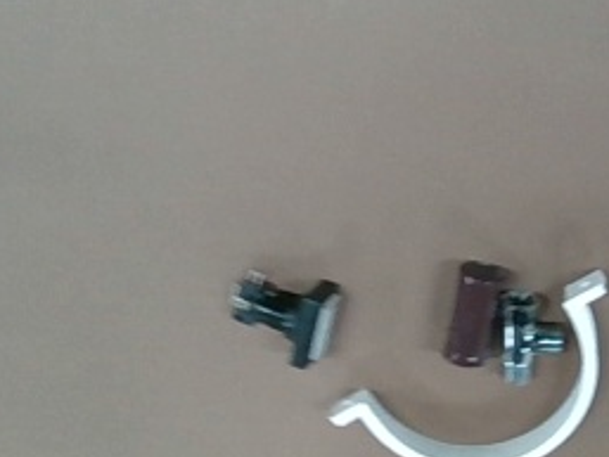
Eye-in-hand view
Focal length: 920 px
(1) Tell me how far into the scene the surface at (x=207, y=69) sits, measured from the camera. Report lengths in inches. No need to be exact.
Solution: It's roughly 22 in from the lens.
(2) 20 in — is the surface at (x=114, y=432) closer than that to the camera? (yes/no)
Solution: No
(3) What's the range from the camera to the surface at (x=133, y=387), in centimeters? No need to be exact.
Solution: The camera is 65 cm from the surface at (x=133, y=387).
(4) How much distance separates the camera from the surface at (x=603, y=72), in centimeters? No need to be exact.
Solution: Roughly 51 cm from the viewpoint.
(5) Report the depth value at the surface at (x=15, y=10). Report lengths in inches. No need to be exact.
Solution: The camera is 23 in from the surface at (x=15, y=10).
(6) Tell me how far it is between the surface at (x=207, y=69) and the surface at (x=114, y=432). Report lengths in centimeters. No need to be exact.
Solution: 27 cm
